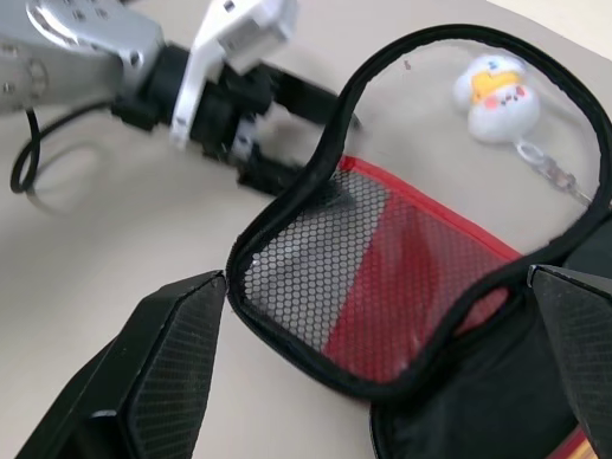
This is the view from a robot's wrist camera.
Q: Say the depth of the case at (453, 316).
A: 0.234 m
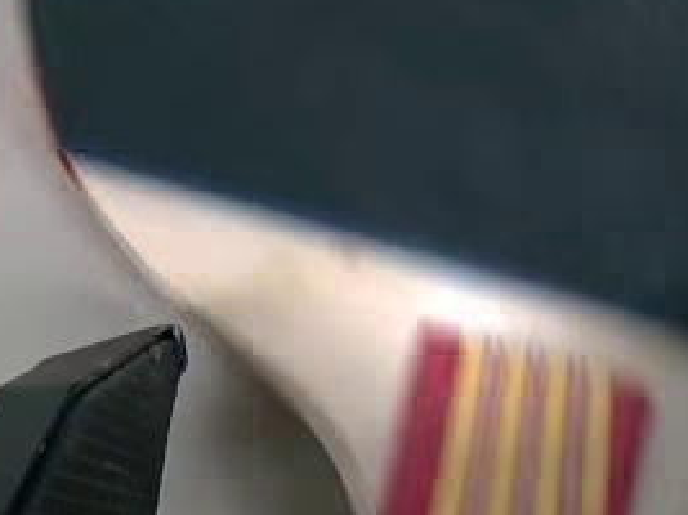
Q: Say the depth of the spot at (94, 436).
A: 0.080 m
